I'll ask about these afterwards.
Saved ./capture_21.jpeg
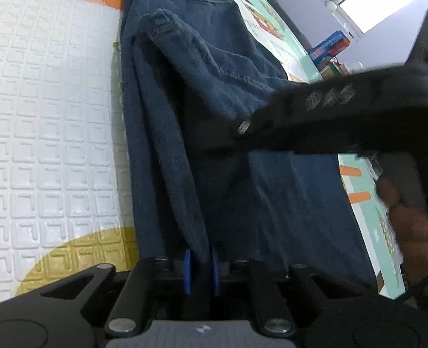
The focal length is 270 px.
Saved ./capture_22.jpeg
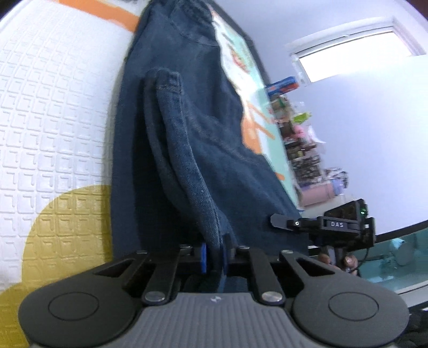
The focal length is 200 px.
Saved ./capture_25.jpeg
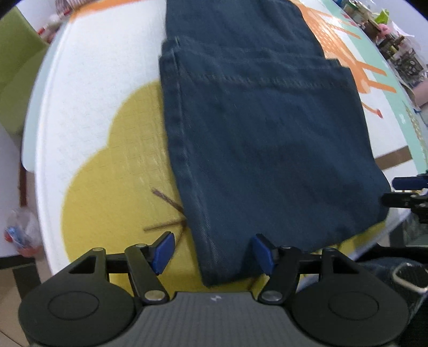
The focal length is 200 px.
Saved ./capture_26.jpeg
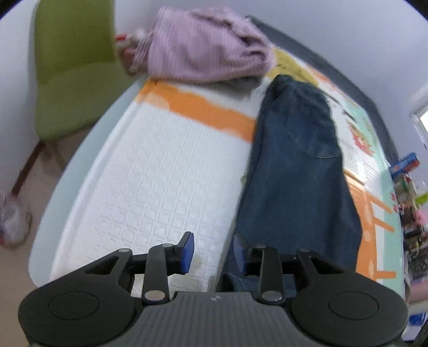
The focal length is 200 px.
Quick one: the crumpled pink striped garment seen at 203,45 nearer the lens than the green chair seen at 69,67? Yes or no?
Yes.
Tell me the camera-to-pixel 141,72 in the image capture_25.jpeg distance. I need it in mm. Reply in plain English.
186 mm from the camera.
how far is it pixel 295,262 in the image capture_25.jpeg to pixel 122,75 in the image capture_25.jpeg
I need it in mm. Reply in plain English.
About 234 mm, straight-line.
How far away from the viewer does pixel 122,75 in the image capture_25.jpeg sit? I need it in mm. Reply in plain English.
I'd say 183 mm.
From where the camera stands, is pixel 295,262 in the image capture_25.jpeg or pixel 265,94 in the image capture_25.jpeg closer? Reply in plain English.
Pixel 295,262 in the image capture_25.jpeg sits closer.
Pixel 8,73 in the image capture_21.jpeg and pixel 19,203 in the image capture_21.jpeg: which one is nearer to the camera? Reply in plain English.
Pixel 19,203 in the image capture_21.jpeg is nearer the lens.
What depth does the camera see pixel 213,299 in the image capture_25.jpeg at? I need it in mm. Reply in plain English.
About 53 mm.
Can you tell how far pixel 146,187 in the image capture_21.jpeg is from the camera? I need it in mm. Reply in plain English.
Maybe 166 mm.
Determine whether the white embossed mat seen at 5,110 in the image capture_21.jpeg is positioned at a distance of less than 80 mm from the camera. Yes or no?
No.
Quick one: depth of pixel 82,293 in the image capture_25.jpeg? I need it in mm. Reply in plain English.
It's about 48 mm away.
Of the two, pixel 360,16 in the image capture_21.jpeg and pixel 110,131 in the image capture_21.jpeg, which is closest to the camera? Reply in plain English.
pixel 110,131 in the image capture_21.jpeg
